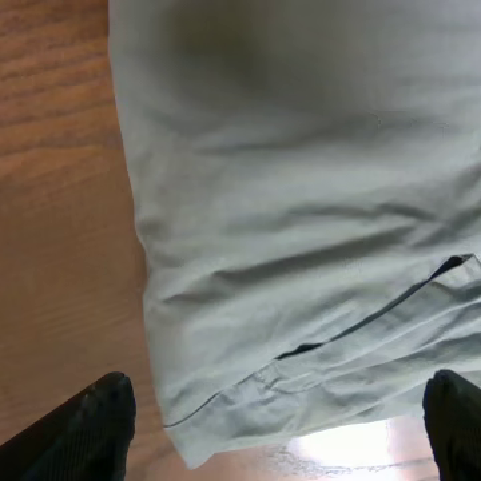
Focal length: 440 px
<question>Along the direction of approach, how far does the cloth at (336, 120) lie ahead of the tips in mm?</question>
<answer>122</answer>
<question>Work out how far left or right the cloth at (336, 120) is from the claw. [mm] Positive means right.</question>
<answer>+25</answer>
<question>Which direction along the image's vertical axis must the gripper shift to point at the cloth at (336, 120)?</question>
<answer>up</answer>
